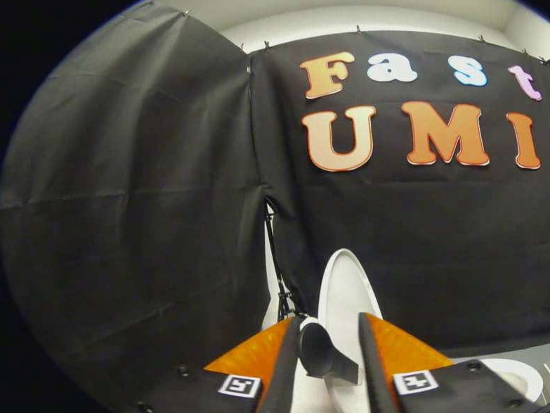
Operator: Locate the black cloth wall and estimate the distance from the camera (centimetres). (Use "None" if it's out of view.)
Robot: <140, 195>, 69 cm
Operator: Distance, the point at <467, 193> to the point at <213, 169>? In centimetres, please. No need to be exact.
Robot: 114 cm
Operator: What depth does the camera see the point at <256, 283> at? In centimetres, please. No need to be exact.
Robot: 115 cm
